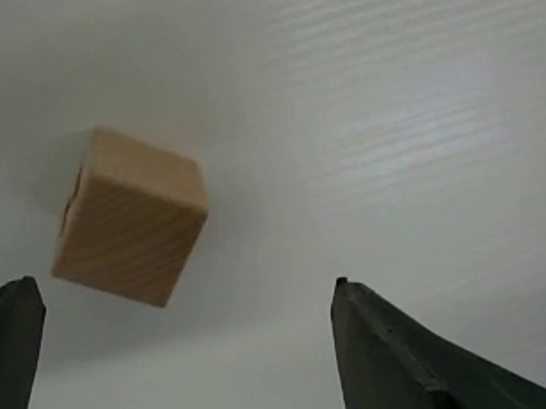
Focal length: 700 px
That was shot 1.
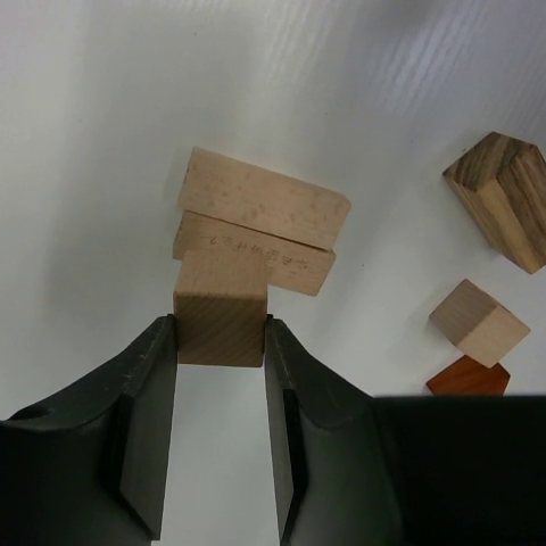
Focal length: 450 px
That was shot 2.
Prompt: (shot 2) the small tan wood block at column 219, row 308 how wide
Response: 29 mm

